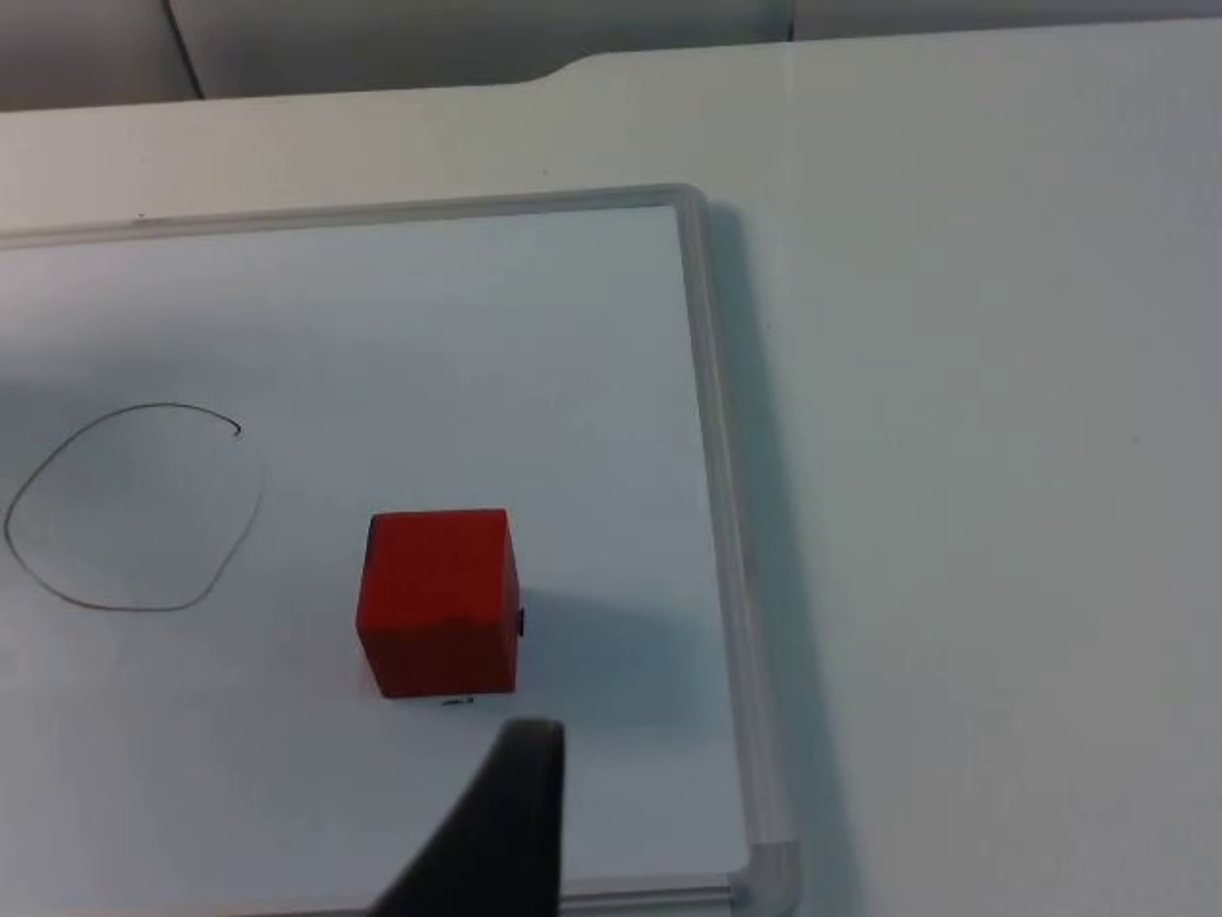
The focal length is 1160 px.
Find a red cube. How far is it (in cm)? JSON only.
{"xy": [442, 598], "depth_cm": 38.9}
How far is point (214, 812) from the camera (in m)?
0.406
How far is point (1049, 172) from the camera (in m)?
0.622
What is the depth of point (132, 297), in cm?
59.3
